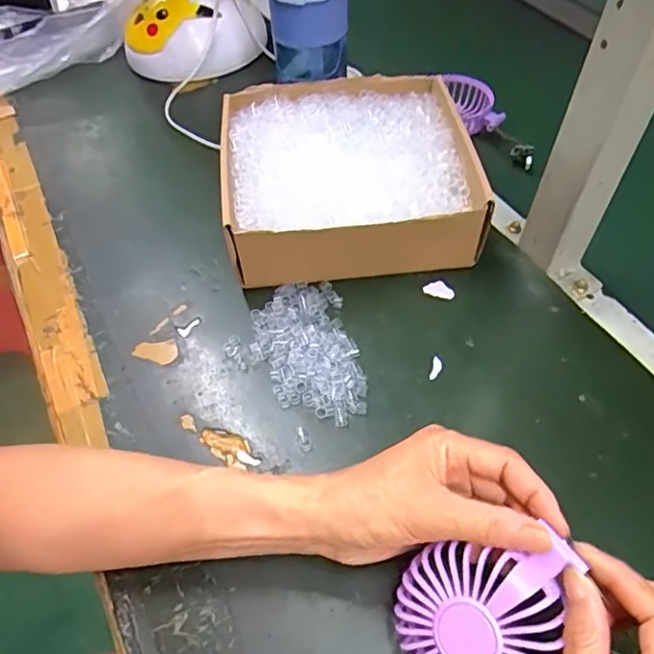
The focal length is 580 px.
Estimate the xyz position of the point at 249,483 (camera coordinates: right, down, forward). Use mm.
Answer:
(-42, 86, 316)

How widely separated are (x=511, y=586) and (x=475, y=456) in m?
0.064

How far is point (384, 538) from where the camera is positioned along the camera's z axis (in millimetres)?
293

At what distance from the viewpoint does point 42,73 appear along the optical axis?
685 millimetres

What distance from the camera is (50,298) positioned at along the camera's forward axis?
0.484 meters

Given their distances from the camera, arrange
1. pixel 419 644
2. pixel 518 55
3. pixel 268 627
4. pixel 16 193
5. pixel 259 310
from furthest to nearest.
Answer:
pixel 518 55, pixel 16 193, pixel 259 310, pixel 268 627, pixel 419 644

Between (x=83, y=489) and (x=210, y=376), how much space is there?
5.30 inches

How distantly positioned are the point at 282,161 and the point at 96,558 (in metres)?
0.331

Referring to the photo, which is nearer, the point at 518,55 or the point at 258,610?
the point at 258,610

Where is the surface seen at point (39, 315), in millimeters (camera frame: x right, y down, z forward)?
(-235, -9, 472)

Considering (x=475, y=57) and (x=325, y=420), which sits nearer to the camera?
(x=325, y=420)

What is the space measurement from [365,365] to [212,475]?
0.157 metres

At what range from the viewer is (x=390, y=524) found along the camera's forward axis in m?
0.291

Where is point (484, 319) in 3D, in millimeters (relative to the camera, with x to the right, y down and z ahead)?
(127, -6, 463)

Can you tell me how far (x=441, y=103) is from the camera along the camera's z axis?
0.541m

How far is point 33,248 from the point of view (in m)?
0.522

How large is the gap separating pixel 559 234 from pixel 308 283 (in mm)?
207

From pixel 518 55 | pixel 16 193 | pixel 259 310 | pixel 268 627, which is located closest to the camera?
pixel 268 627

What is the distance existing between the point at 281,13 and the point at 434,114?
167 mm

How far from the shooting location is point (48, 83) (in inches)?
27.07

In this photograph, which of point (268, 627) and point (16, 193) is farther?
point (16, 193)

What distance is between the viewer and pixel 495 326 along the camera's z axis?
457 millimetres

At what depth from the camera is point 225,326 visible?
461mm
